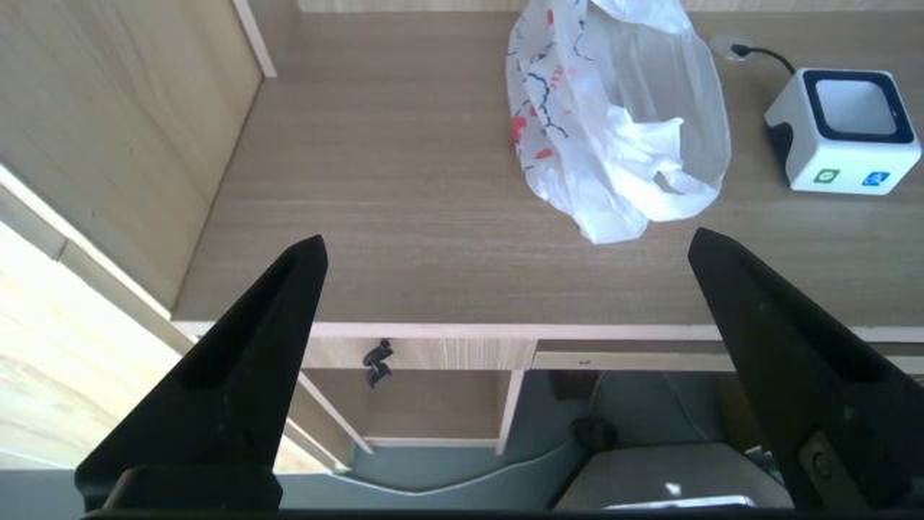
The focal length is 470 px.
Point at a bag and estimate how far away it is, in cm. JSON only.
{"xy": [592, 106], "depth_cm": 36.6}
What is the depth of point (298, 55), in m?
0.581
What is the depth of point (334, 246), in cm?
42.6
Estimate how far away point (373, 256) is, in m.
0.421
